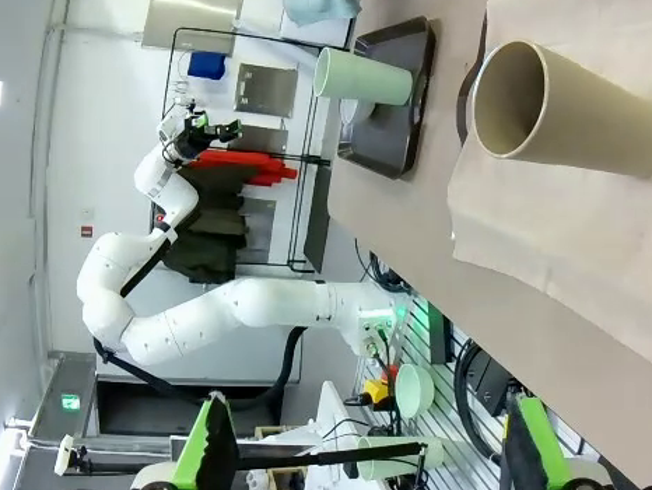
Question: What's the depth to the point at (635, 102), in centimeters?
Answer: 33.0 centimeters, roughly.

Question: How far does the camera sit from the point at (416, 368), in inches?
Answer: Maybe 38.7 inches.

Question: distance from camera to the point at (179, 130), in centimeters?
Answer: Looks like 119.7 centimeters.

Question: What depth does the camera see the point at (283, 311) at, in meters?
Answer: Close to 1.108 meters.

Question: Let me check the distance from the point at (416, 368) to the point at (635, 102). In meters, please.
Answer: Roughly 0.748 meters in a straight line.

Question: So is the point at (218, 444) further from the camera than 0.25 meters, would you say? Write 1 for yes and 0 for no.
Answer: 0

